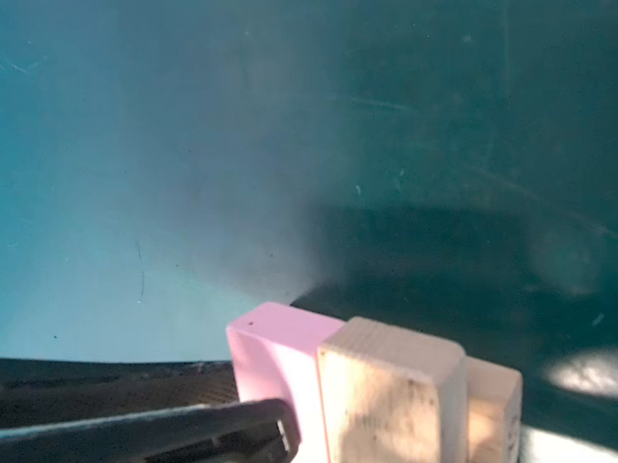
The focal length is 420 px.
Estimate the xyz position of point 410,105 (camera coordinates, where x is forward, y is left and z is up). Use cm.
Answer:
(9.2, -2.3, 2.6)

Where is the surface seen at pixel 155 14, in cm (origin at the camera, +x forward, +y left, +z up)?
(14.2, 4.4, 6.1)

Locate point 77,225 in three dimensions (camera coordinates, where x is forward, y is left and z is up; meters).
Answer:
(0.226, 0.107, 0.002)

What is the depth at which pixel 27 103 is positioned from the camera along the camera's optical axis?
22.3 cm

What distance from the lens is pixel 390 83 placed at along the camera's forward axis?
0.09 m

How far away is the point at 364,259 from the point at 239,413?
0.151 ft

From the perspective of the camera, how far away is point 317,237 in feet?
0.40

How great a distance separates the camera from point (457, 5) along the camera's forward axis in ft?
0.26

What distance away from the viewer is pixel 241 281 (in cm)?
15.0

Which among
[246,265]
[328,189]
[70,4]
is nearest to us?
[328,189]

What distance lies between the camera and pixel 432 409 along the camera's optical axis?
0.243 feet

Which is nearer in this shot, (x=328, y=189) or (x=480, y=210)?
(x=480, y=210)

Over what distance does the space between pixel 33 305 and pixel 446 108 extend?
1.019ft

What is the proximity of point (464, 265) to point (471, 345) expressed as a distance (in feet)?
0.06

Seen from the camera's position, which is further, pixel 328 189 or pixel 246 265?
pixel 246 265

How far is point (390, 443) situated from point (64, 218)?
0.21 m

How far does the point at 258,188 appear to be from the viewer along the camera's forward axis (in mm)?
132

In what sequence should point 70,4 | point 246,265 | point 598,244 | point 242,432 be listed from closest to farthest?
point 598,244 < point 242,432 < point 246,265 < point 70,4

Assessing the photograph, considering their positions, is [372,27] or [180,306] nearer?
[372,27]

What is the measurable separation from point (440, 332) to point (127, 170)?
0.14 m

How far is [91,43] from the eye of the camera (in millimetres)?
172

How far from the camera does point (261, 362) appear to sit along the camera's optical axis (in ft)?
0.35
